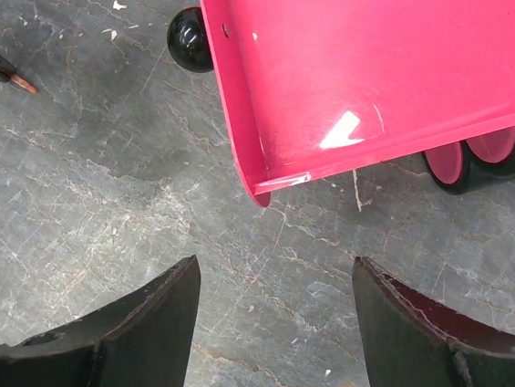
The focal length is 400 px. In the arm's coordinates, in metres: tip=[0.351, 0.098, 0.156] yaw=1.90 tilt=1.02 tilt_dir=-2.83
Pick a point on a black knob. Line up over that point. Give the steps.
Black knob: at (186, 36)
Going straight down, the gripper lands at: (271, 268)
Offset right in the image ≈ -0.043 m
Offset up in the image ≈ 0.110 m
Image right, in the arm's axes = (cos(yaw), sin(yaw)) = (cos(1.90), sin(1.90)) = (-0.323, 0.946)
Image up, in the arm's axes = (-sin(yaw), cos(yaw)) = (-0.946, -0.323)
Move = offset right * image right + offset up * image up = -0.043 * (-0.323, 0.946) + 0.110 * (-0.946, -0.323) = (-0.090, -0.076) m
New position = tip + move = (0.351, 0.098) + (-0.090, -0.076) = (0.261, 0.022) m
Distance to move = sqrt((-0.090)^2 + (-0.076)^2) = 0.118 m
Already lined up (within 0.02 m)? 0.118 >= 0.02, so no
